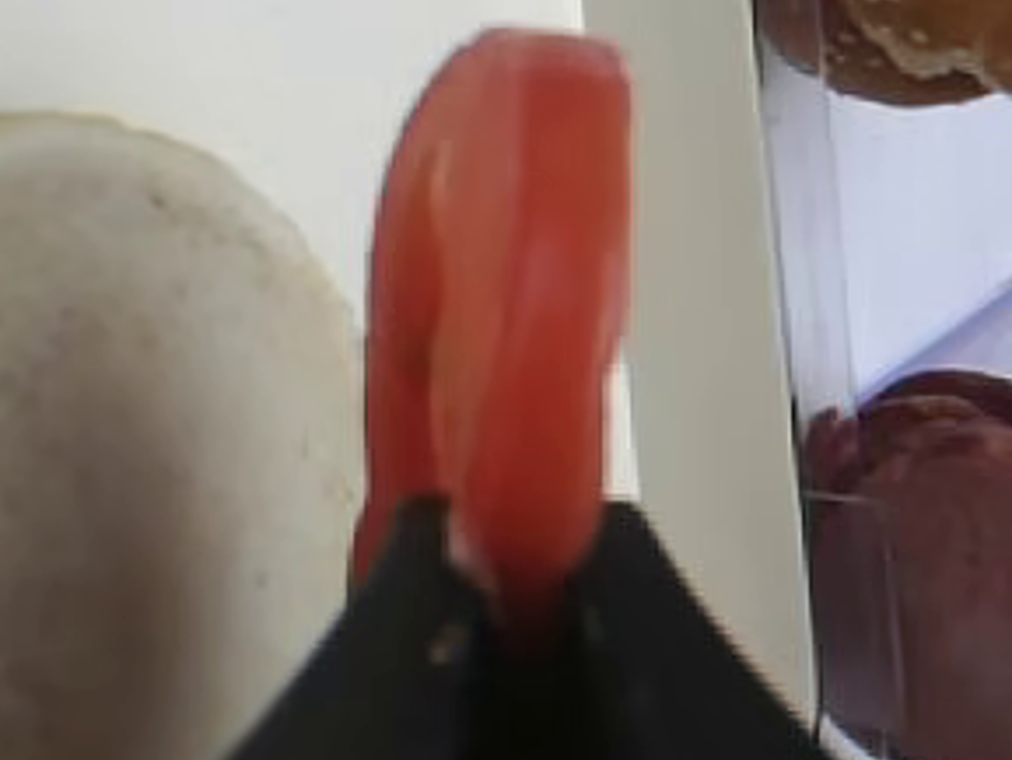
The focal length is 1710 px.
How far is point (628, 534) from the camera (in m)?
0.110
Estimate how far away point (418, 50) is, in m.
0.226
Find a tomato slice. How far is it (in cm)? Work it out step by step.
Pixel: (502, 218)
Edge pixels: (469, 546), (526, 31)
Apparent size = sqrt((526 - 469)^2 + (546 - 31)^2) = 518 px
Real size ≈ 3.4 cm
Distance = focal length * real size / apparent size = 1710 * 3.4 / 518 = 11.2 cm
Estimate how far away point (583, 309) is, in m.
0.105
